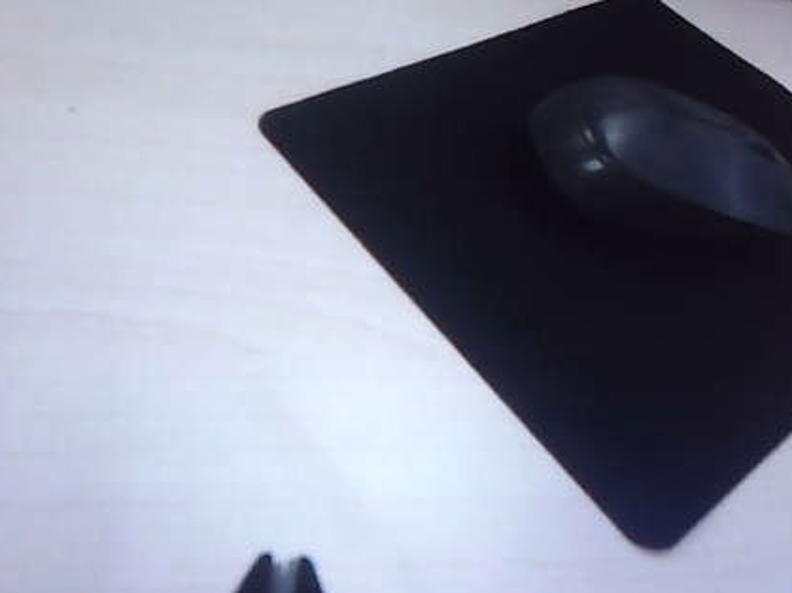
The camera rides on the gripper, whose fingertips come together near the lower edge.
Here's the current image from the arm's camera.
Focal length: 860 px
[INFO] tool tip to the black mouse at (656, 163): 0.20 metres
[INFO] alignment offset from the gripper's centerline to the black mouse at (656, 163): right: 0.10 metres, down: 0.03 metres
